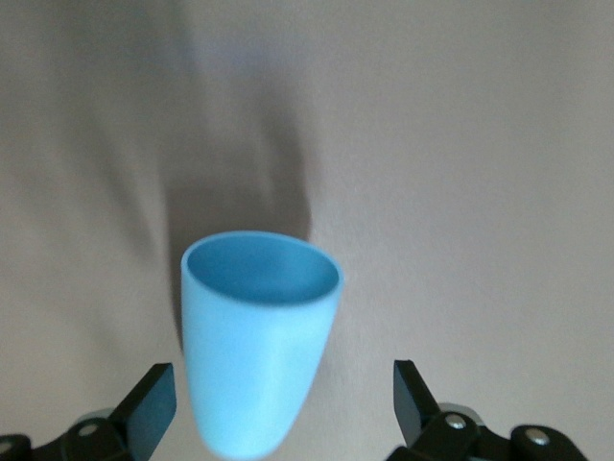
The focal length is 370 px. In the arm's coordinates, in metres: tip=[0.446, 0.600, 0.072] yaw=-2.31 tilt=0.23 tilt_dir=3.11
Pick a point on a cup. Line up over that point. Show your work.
Cup: pixel (261, 292)
Spot straight below the gripper: (284, 367)
Error right in the picture: about -0.008 m
Error up in the picture: about 0.015 m
Picture right, in the arm's axes = (cos(yaw), sin(yaw)) = (cos(-2.31), sin(-2.31)) = (-0.674, -0.739)
Picture up, in the arm's axes = (-sin(yaw), cos(yaw)) = (0.739, -0.674)
Move = error right * picture right + error up * picture up = -0.008 * (-0.674, -0.739) + 0.015 * (0.739, -0.674) = (0.016, -0.004) m
Goal = tip + move = (0.446, 0.600) + (0.016, -0.004) = (0.462, 0.596) m
Distance to move = sqrt(0.016^2 + (-0.004)^2) = 0.016 m
Already lined up (within 0.02 m)? 0.016 < 0.02, so yes
